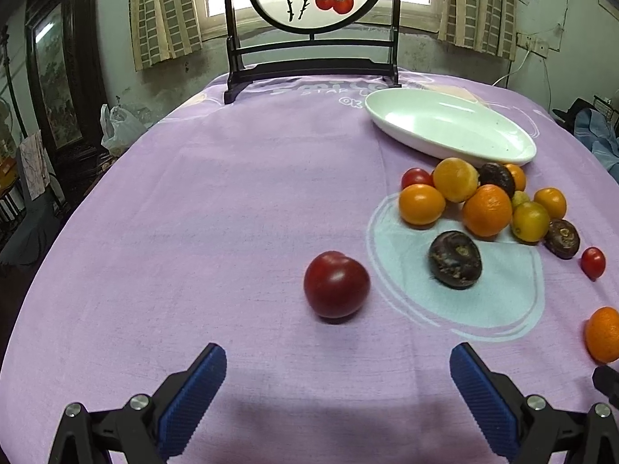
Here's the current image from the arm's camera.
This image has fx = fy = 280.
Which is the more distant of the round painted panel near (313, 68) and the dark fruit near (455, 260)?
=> round painted panel
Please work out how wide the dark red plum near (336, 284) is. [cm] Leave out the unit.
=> 3.8
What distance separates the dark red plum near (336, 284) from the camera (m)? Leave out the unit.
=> 0.148
